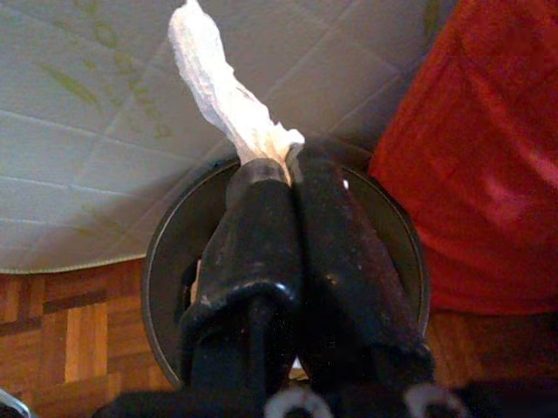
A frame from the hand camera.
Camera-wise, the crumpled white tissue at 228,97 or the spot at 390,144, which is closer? The crumpled white tissue at 228,97
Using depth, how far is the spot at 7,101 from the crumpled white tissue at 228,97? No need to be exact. About 26 cm
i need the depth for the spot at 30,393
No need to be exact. About 61 cm
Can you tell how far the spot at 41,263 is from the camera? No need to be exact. About 59 cm
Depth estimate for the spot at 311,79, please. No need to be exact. About 33 cm
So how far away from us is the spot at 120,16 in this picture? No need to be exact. About 23 cm
